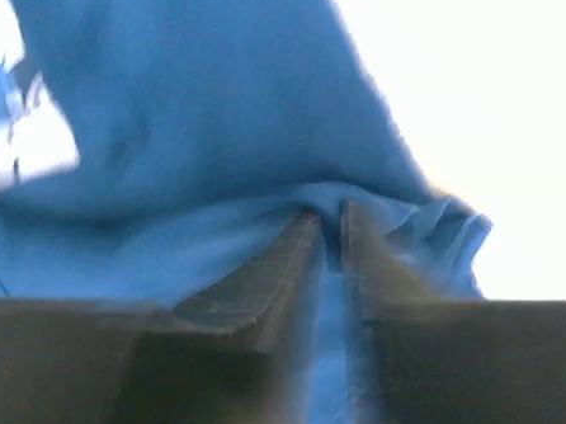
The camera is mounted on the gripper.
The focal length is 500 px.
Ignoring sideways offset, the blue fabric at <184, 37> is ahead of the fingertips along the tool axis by 5.9cm.
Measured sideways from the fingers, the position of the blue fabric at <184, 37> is 5.2cm to the left.
